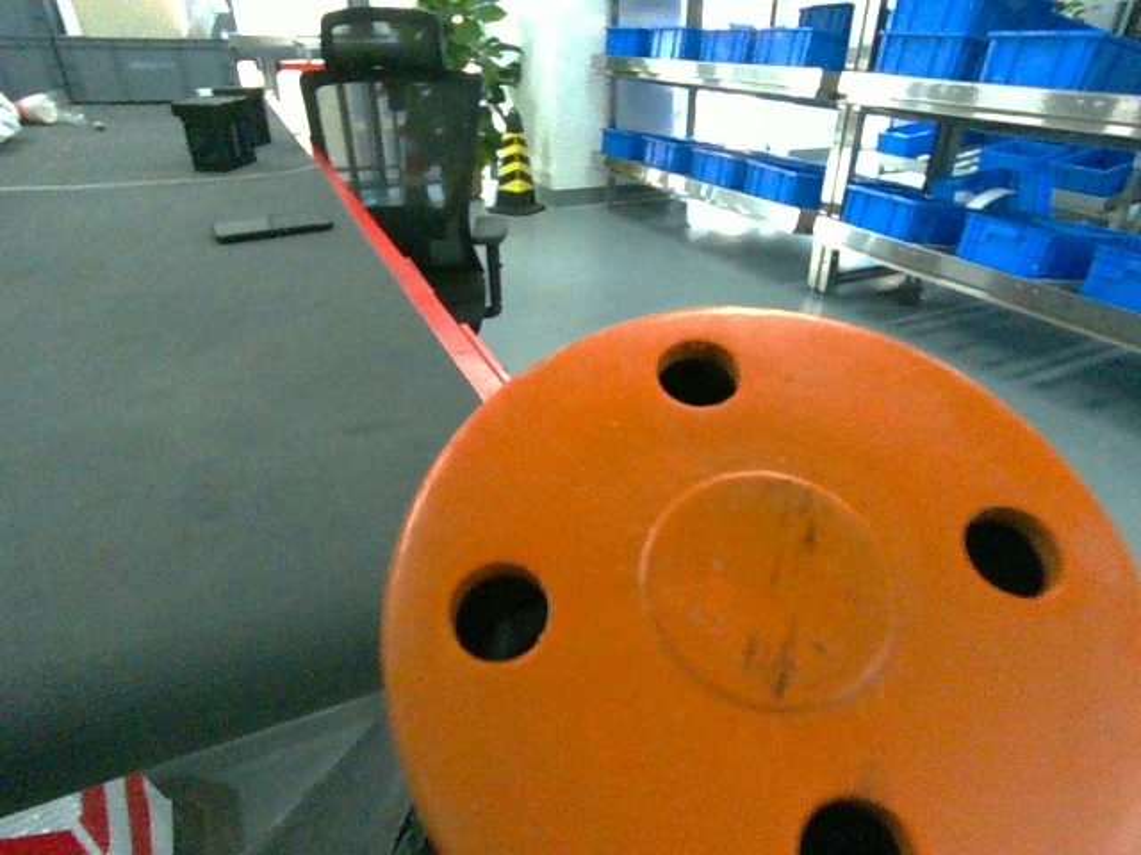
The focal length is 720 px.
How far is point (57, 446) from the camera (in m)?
0.55
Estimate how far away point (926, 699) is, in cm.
6.5
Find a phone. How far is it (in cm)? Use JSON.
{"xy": [287, 223], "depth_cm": 111.0}
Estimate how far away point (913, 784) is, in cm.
6.2
